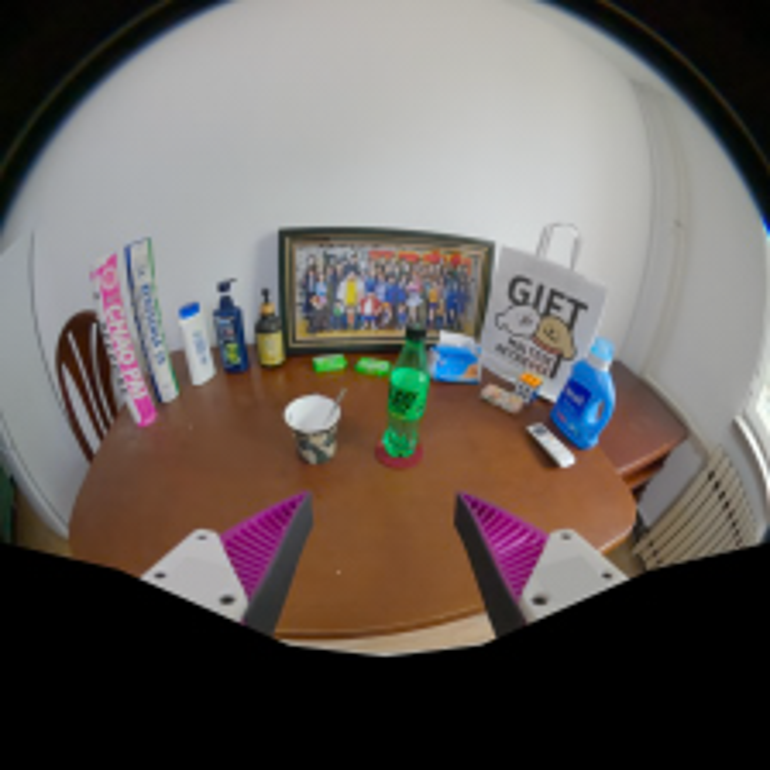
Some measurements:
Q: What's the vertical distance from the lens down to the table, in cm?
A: ~41.4 centimetres
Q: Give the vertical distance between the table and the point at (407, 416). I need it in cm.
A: ~11.2 centimetres
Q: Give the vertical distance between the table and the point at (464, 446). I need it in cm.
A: ~0.0 centimetres
